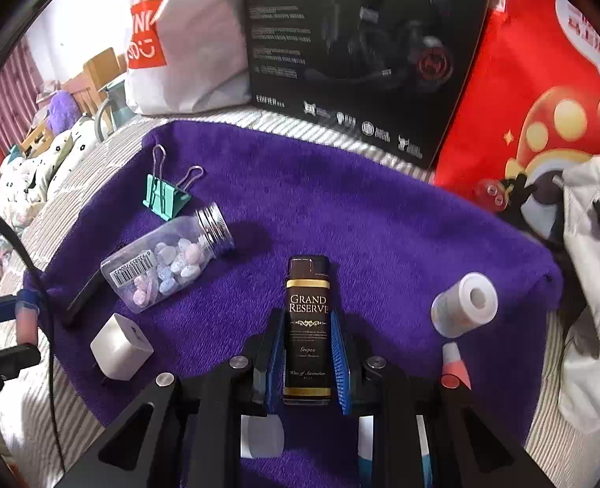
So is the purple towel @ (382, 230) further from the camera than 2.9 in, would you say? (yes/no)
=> Yes.
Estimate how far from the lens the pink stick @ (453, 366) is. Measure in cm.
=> 9.9 cm, roughly.
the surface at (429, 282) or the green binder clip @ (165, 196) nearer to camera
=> Should be the surface at (429, 282).
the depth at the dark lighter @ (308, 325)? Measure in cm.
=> 11.3 cm from the camera.
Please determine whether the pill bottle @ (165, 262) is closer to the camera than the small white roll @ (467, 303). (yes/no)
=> No.
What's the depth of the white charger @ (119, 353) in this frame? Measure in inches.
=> That's 3.6 in.
